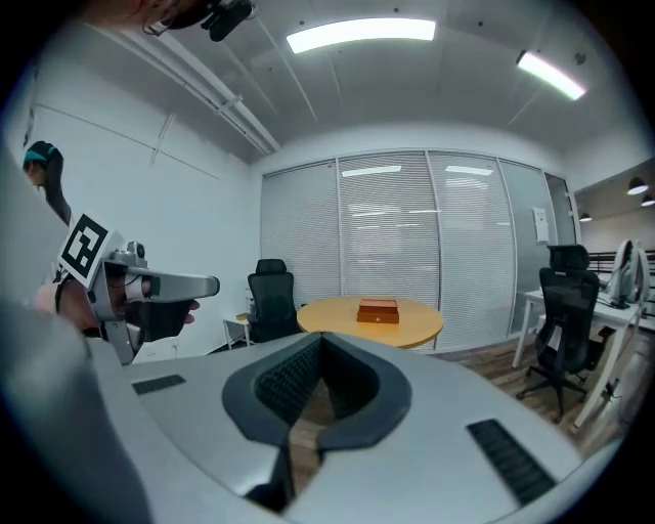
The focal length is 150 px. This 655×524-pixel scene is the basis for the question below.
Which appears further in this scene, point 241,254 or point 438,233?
point 241,254

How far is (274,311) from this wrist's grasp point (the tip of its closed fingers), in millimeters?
1660

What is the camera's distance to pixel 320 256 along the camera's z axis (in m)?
1.797

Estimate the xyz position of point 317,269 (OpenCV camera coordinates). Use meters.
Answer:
(-0.117, 0.126, 1.807)

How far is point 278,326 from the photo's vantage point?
1.534 metres

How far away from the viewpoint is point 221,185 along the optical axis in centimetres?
160.3

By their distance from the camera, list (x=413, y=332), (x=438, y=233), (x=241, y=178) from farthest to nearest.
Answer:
1. (x=241, y=178)
2. (x=438, y=233)
3. (x=413, y=332)

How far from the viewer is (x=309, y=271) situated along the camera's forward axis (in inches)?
72.05

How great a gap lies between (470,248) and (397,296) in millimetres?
1011

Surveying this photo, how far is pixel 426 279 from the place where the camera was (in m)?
1.508

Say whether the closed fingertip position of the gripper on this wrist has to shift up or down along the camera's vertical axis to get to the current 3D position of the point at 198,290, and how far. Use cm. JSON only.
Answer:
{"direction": "up", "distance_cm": 2.0}

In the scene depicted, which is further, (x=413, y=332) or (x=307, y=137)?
(x=307, y=137)

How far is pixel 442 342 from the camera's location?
1.440 metres

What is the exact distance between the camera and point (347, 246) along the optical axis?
5.639ft

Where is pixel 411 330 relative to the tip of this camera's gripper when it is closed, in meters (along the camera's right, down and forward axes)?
(0.443, 0.316, 0.597)

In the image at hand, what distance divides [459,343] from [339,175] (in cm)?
251.0

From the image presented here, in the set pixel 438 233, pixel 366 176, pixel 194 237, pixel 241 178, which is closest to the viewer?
pixel 194 237

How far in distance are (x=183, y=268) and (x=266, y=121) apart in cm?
260.7

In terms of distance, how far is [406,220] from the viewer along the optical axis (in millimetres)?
1559

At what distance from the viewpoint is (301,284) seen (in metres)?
1.856

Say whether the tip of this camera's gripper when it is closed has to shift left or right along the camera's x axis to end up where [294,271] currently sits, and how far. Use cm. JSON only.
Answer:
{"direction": "left", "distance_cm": 40.7}

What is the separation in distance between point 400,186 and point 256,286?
1.943m

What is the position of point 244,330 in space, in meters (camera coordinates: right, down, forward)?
(-1.095, 0.932, 1.778)

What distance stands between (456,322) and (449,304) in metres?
0.263

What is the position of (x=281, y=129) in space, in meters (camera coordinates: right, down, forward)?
(-0.712, -2.018, 1.939)

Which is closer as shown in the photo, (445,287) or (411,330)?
(411,330)

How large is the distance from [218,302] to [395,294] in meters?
2.011
